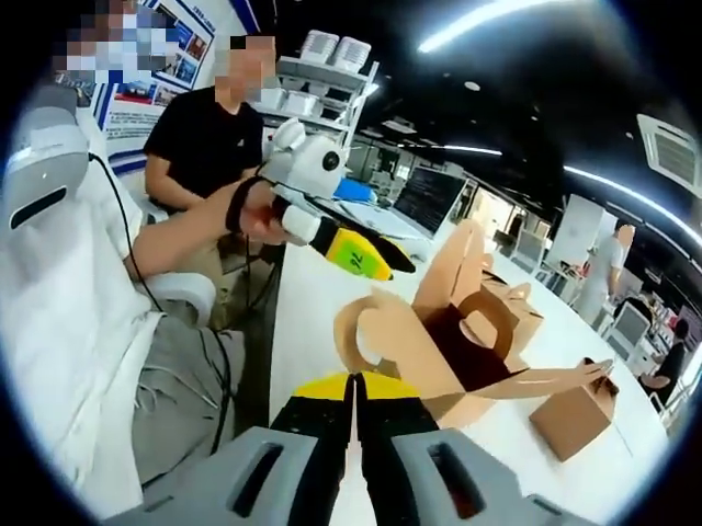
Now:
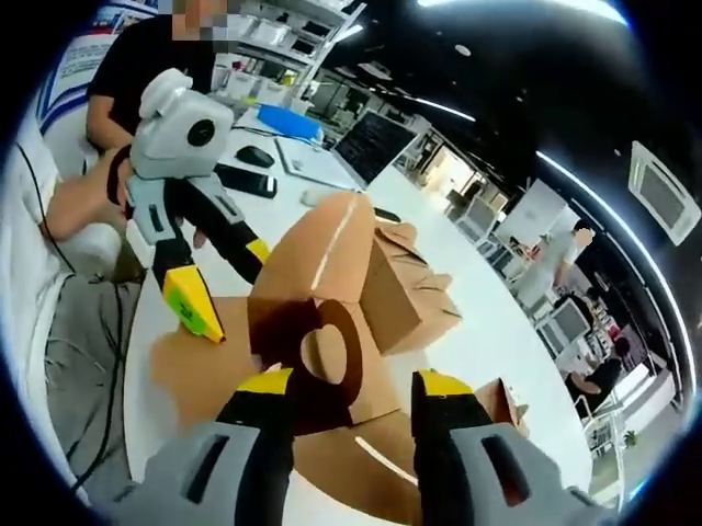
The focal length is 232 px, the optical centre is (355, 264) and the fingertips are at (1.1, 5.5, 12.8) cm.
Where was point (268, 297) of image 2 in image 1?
[426, 305]
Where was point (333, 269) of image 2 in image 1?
[464, 279]
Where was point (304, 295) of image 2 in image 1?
[446, 302]
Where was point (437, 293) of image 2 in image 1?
[521, 301]
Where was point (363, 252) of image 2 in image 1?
[481, 264]
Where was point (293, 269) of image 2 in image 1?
[442, 279]
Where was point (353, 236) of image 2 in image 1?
[475, 251]
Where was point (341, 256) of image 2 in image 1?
[469, 268]
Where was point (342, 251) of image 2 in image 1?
[469, 263]
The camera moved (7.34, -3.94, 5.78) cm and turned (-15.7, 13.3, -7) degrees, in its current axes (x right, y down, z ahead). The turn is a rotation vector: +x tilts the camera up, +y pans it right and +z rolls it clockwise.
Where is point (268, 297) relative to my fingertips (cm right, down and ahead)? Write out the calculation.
Same point in image 1: (426, 305)
Lens distortion: too large to triangulate
Depth: about 15.0 cm
Right of the camera: about -6.0 cm
Down from the camera: about 2.3 cm
From the fingertips = (right, down, depth) - fingertips = (-6.0, 2.3, 15.0) - (1.1, 5.5, 12.8) = (-7.1, -3.2, 2.2) cm
Between the fingers? no
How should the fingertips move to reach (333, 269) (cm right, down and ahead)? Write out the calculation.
Same point in image 1: (464, 279)
Lens distortion: too large to triangulate
Depth: about 16.4 cm
Right of the camera = (x - centre x) * depth / focal length = (333 - 355) * 16.4 / 232 = -1.6 cm
Down from the camera = (y - centre y) * depth / focal length = (269 - 264) * 16.4 / 232 = 0.4 cm
From the fingertips = (right, down, depth) - fingertips = (-1.6, 0.4, 16.4) - (1.1, 5.5, 12.8) = (-2.7, -5.1, 3.6) cm
Between the fingers? no
